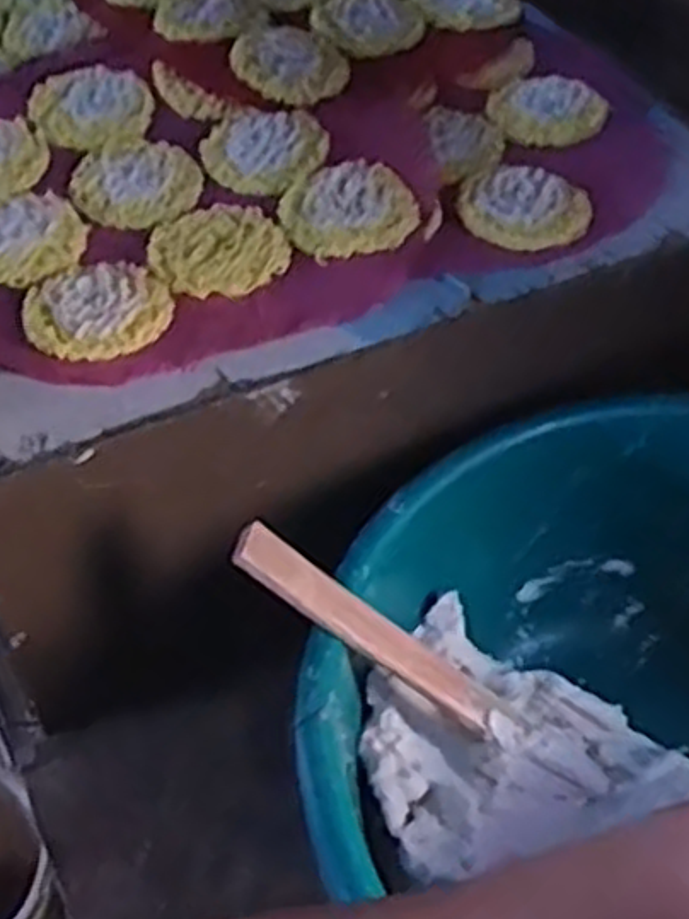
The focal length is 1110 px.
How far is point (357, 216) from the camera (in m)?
0.644
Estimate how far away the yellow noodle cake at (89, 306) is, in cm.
59.8
